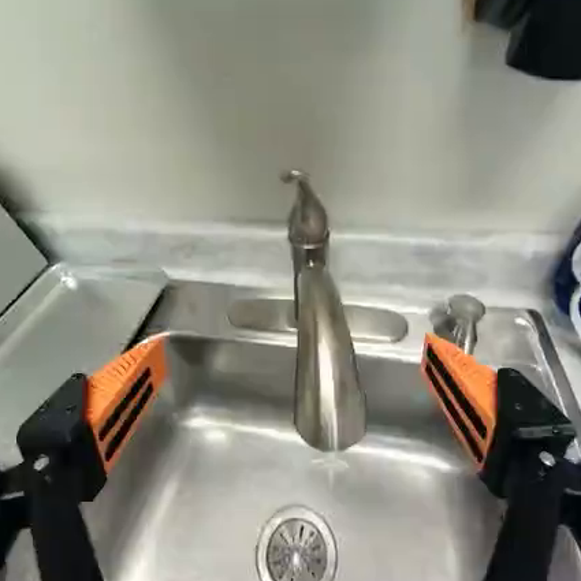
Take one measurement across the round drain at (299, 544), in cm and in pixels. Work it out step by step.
True size ≈ 11.3 cm
Opposite edges: (257, 544), (335, 544)
Size in pixels = 335 - 257 = 78 px
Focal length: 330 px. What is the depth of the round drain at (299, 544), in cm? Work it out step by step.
Distance from the camera = focal length × true size / size in pixels = 330 × 11.3 / 78 = 47.8 cm
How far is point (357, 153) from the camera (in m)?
0.406
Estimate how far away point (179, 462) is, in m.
0.544
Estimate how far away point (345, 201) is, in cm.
45.8
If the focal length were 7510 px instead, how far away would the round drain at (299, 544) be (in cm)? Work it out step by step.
Distance from the camera = focal length × true size / size in pixels = 7510 × 11.3 / 78 = 1088.0 cm
